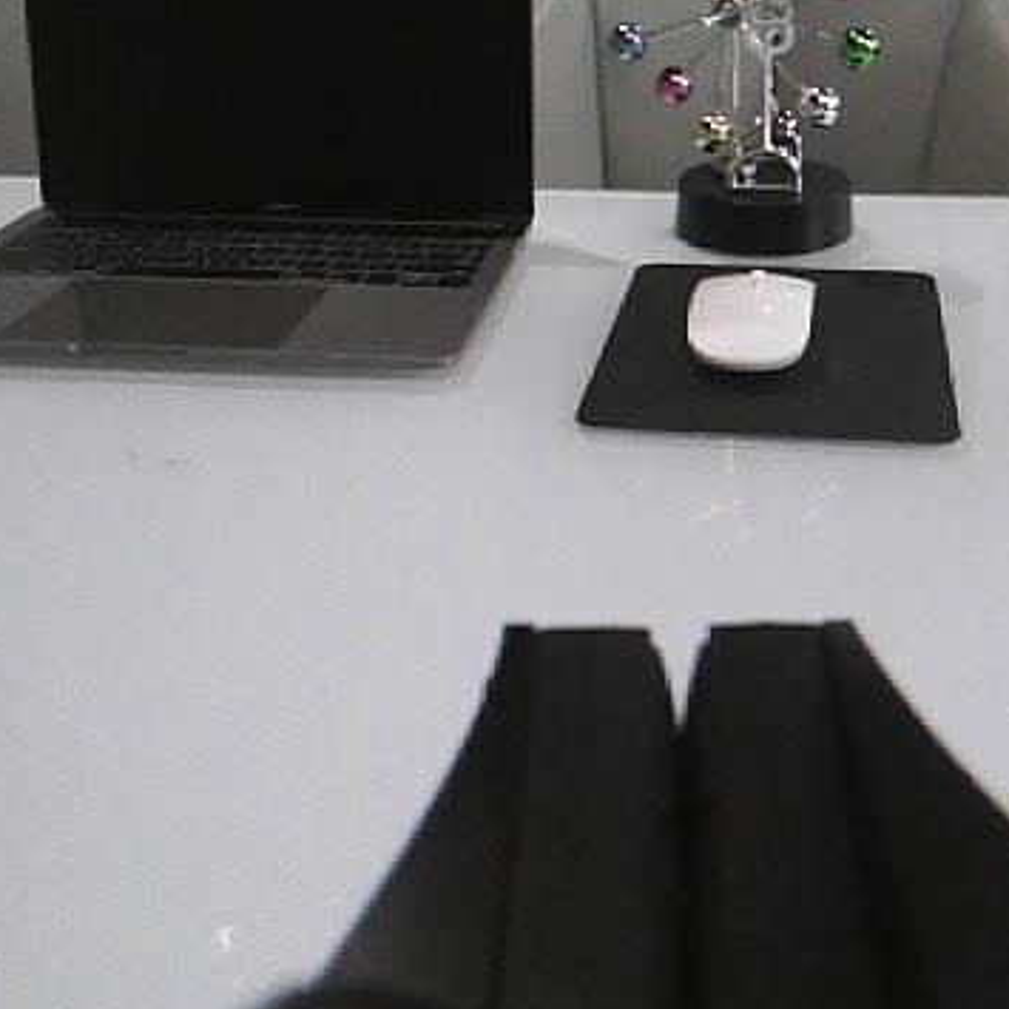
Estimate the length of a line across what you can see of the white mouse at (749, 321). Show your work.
Real size ~ 5.5 cm
Edge pixels: (689, 321), (808, 321)
Size in the image = 808 - 689 = 119 px
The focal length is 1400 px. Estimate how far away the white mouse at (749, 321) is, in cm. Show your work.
Distance from the camera = focal length * real size / size in the image = 1400 * 5.5 / 119 = 64.7 cm
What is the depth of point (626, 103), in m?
1.027
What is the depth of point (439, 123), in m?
0.820
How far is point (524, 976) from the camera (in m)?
0.076
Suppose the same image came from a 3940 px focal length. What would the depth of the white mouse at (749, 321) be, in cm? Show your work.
Distance from the camera = focal length * real size / size in the image = 3940 * 5.5 / 119 = 182.1 cm
